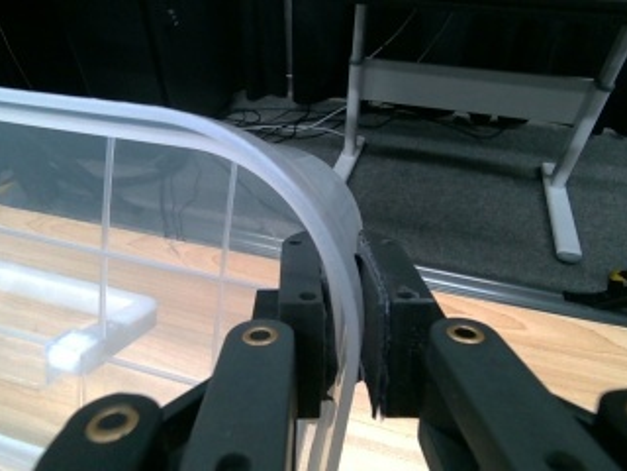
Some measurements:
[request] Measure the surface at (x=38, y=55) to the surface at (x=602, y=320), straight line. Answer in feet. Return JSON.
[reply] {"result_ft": 5.8}
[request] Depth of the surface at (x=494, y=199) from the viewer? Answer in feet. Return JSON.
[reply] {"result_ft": 5.1}
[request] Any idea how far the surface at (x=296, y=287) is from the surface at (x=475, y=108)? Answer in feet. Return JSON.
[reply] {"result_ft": 5.2}
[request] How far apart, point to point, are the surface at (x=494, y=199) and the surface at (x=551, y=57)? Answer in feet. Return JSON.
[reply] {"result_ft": 1.7}
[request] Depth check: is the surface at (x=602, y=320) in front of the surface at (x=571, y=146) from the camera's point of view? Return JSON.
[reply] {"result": true}
